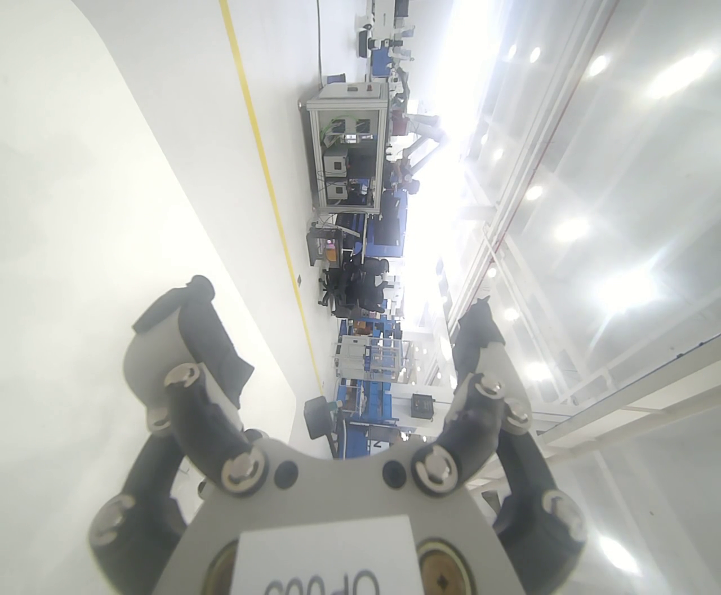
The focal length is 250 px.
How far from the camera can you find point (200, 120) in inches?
49.22

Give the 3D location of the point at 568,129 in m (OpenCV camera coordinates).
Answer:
(3.728, -2.782, 4.223)

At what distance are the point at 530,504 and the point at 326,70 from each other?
447.2cm

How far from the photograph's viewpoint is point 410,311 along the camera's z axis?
22.340ft

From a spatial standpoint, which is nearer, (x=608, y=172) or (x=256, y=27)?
(x=256, y=27)

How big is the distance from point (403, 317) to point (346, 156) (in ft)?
15.093

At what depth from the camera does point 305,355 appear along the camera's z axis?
11.679 feet

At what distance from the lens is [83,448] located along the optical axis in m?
0.250

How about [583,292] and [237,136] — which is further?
[583,292]

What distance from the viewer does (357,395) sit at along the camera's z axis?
5929mm

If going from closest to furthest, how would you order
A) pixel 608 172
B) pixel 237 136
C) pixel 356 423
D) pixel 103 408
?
pixel 103 408, pixel 237 136, pixel 608 172, pixel 356 423

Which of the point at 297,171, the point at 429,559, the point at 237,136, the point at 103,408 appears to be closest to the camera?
the point at 429,559

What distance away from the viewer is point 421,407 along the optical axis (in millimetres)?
5560

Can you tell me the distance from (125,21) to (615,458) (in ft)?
21.301

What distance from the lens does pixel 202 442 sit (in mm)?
70

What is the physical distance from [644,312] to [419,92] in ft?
18.945

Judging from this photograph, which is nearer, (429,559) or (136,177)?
(429,559)

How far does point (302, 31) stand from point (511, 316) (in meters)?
5.882

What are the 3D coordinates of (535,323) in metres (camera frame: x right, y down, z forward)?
(3.610, 0.527, 4.810)

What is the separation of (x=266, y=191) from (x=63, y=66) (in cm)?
187.5

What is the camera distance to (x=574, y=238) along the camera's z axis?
406.9 cm

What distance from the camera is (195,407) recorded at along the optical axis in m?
0.075

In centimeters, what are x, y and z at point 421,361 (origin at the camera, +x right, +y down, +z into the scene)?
(200.6, 177.7, 677.1)
